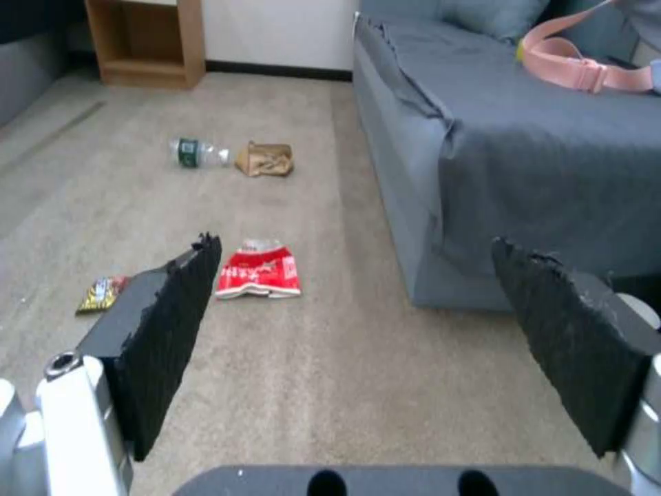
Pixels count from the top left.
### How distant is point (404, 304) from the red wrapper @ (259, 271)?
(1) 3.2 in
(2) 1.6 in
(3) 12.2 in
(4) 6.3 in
3

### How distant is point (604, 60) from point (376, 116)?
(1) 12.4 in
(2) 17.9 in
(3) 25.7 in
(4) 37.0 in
3

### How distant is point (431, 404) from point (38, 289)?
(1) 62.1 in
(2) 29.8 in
2

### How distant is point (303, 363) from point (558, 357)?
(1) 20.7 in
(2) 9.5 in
1

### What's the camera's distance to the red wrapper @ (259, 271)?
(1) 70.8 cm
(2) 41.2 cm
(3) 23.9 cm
1

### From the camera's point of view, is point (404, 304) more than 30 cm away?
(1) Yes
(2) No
1

